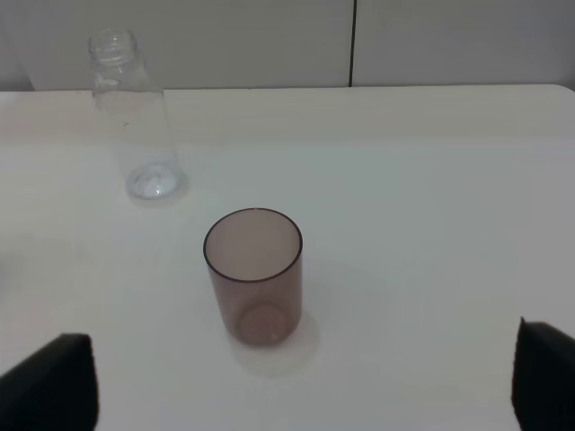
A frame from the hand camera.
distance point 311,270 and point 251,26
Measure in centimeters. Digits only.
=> 34.5
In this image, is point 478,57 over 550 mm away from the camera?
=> yes
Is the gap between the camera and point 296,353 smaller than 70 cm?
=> yes
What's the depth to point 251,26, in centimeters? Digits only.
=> 67.3
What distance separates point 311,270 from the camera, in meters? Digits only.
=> 0.484
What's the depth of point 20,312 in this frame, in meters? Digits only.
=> 0.463
